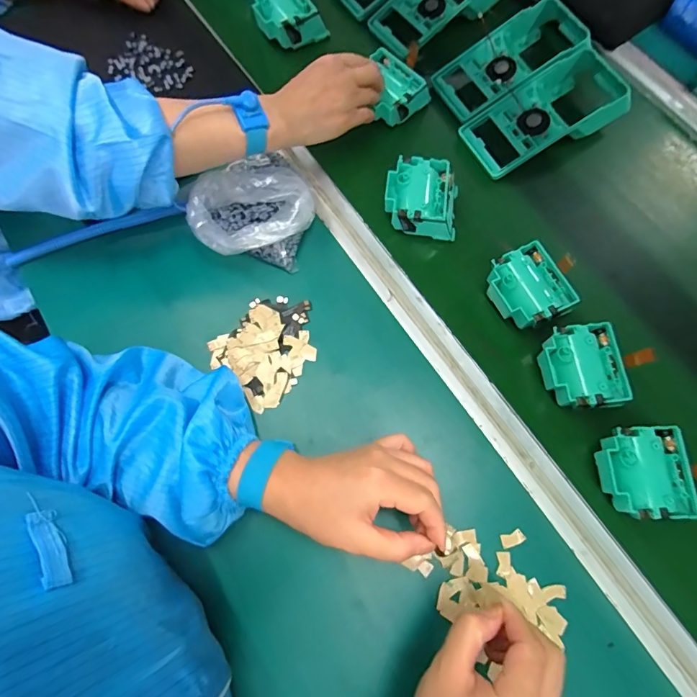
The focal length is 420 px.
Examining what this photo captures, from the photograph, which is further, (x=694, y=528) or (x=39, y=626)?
(x=694, y=528)

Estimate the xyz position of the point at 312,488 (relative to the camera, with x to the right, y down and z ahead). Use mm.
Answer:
(-27, 103, 309)

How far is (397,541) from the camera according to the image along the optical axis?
0.302 m

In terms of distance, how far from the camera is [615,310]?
445 mm

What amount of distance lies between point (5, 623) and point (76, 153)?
1.034 feet

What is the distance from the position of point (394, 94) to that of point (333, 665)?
0.582 metres

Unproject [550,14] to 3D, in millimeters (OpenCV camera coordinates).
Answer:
(255, -422, 531)

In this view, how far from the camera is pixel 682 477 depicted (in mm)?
348

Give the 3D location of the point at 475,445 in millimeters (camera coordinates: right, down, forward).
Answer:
(118, 90, 391)

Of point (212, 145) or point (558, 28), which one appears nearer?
point (212, 145)

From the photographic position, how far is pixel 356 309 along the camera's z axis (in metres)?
0.434

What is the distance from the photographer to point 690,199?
48.6cm

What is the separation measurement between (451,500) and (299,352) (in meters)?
0.196

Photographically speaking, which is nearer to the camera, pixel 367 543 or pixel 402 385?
pixel 367 543

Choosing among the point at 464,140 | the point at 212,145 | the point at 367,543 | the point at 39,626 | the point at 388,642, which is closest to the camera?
the point at 39,626

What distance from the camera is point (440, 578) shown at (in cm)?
35.8

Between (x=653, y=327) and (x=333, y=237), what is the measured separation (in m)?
0.350

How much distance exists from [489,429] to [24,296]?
0.601m

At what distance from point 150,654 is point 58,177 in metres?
0.347

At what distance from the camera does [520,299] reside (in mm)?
406

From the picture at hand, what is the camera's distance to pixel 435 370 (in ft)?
1.344

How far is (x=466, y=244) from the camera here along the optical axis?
462 mm

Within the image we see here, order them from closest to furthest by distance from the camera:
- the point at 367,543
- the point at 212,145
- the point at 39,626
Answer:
the point at 39,626 → the point at 367,543 → the point at 212,145
